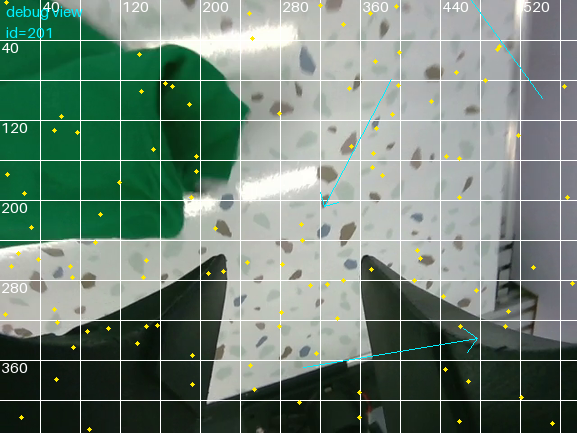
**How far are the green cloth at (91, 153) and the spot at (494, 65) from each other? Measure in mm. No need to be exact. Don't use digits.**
three hundred sixty-nine millimetres

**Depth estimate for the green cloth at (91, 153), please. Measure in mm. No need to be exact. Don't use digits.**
two hundred sixty-two millimetres

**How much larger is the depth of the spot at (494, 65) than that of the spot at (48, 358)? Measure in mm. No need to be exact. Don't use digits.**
two hundred ninety-seven millimetres

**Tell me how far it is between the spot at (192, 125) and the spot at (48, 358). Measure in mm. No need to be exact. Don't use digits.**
two hundred fifty-five millimetres

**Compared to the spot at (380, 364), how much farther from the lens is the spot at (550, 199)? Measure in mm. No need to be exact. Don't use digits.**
two hundred eighty-three millimetres

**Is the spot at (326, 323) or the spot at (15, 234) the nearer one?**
the spot at (15, 234)

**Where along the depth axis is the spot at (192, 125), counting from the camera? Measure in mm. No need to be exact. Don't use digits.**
two hundred seventy-seven millimetres

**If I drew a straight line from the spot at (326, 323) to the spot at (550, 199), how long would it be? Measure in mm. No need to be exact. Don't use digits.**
two hundred eighty-nine millimetres

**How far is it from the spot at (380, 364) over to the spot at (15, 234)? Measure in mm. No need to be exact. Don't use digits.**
two hundred ninety-three millimetres

